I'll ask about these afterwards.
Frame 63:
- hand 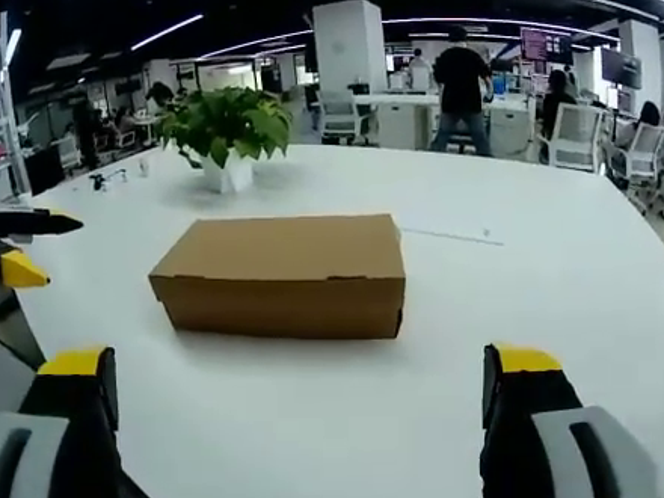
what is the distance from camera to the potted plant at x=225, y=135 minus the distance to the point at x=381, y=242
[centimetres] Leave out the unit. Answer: 34.4
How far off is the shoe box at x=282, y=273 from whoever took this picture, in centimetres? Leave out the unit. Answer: 33.6
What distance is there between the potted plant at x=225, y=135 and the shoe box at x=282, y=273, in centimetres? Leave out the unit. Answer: 54.1
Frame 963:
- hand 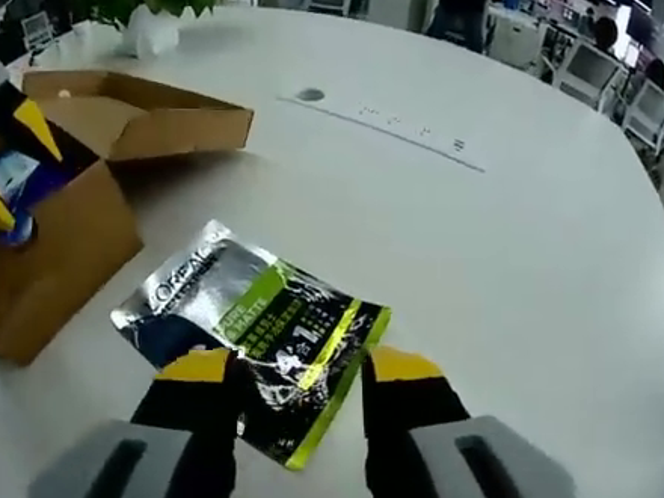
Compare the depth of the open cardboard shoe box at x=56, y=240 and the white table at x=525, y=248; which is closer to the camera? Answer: open cardboard shoe box
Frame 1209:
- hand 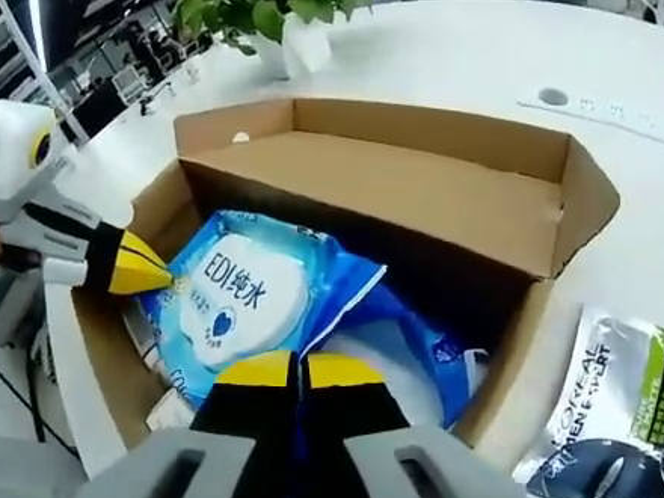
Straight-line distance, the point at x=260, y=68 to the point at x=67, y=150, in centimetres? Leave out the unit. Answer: 86.7
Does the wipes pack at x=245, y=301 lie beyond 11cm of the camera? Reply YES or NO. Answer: YES.
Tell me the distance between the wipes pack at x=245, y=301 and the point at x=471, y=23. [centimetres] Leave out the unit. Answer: 68.2
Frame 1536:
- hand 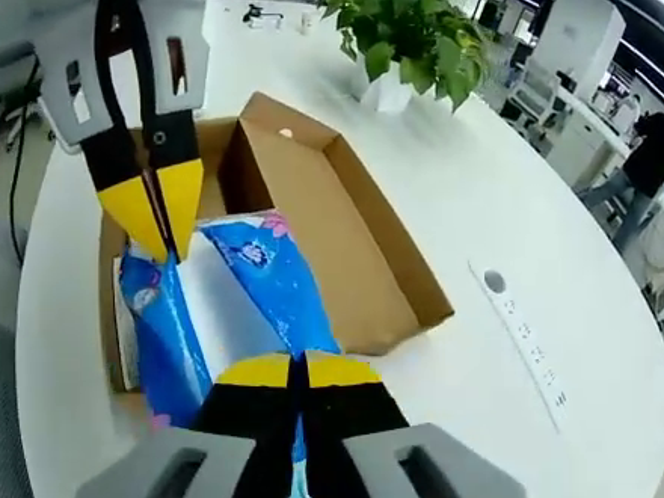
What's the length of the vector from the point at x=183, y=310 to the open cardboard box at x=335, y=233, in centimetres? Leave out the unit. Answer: 21.4
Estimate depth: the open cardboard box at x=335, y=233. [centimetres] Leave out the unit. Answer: 32.7
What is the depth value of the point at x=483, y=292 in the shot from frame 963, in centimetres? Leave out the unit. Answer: 23.4
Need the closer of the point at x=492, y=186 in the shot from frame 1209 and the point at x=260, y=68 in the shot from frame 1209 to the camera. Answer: point at x=492, y=186 in the shot from frame 1209
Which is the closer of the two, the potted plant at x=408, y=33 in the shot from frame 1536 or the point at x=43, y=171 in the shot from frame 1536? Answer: potted plant at x=408, y=33 in the shot from frame 1536
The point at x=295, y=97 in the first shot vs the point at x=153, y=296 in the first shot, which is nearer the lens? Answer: point at x=153, y=296 in the first shot
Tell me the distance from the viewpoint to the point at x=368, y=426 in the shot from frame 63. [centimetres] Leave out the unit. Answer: 26.6
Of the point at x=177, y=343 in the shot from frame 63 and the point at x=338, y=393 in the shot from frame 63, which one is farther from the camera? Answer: point at x=177, y=343 in the shot from frame 63
